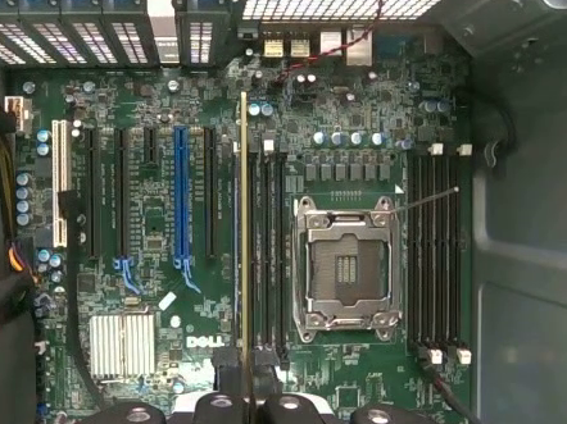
(1) Which lies at a shorter distance from the camera: the case at pixel 531,240 or the shiny steel socket at pixel 349,268? Tell me briefly.
Solution: It's the case.
(2) I'd like the distance from the camera to the bright ribbed metal heatsink at pixel 121,343. Tell me briefly.
Solution: Depth: 13.7 in.
(3) I want to know how far the motherboard at pixel 159,265 is from the camera. Tell me briefly.
Solution: About 14.0 in.
(4) What is the distance between the shiny steel socket at pixel 349,268 and the motherboard at pixel 159,265, measured point to point? Tell me briefly.
Solution: Somewhere around 5.3 in.
(5) Ignore everything else; how wide is the bright ribbed metal heatsink at pixel 121,343? Tell me briefly.
Solution: The bright ribbed metal heatsink at pixel 121,343: about 1.7 in.
